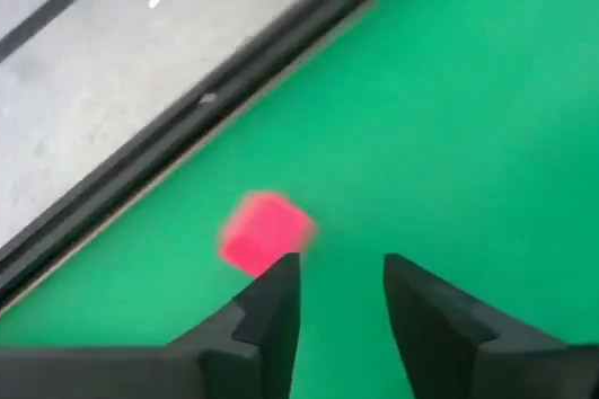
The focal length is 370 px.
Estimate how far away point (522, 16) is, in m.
0.207
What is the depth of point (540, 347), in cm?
5.4
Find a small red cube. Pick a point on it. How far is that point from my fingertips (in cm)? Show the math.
Where the fingertips would meet: at (344, 270), depth: about 11.0 cm
Small red cube: at (269, 230), depth: about 18.1 cm
Forward = object depth - fingertip depth = 18.1 - 11.0 = 7.1 cm
Right of the fingertips: about -3.1 cm
Down from the fingertips: about -0.7 cm
Distance = sqrt(forward^2 + right^2 + down^2) = sqrt(7.1^2 + (-3.1)^2 + (-0.7)^2) = 7.8 cm
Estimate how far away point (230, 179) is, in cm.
21.4
